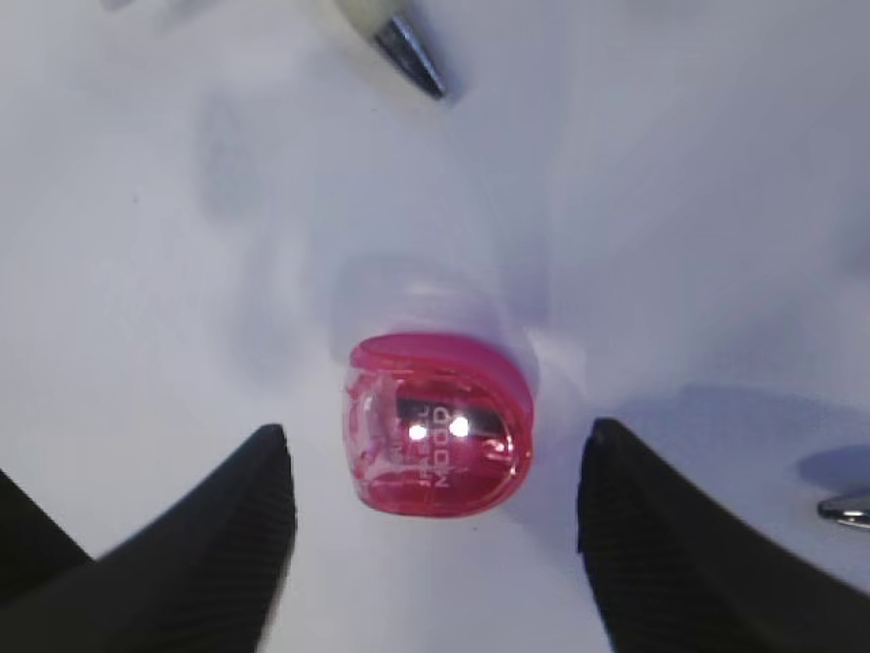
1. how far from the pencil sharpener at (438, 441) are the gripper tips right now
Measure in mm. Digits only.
17
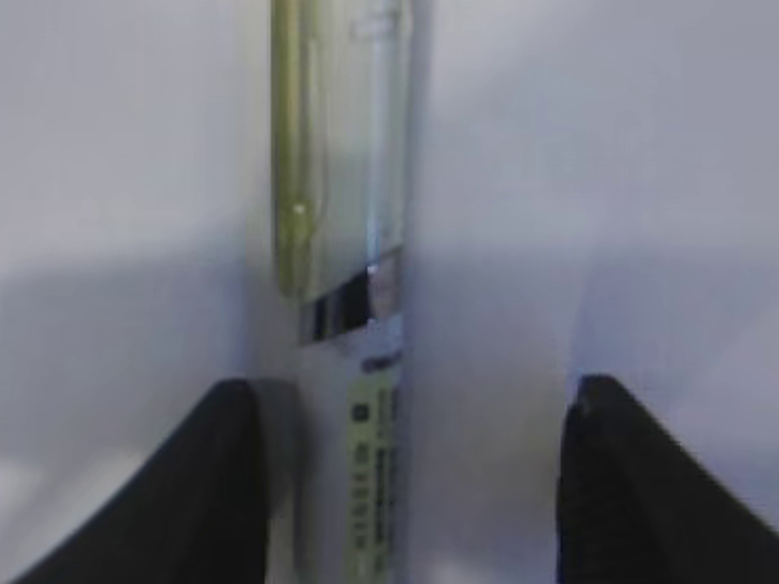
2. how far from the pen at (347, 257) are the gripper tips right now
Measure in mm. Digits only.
21
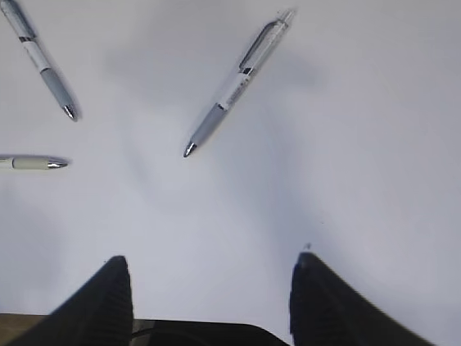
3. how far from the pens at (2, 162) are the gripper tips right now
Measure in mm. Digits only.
347
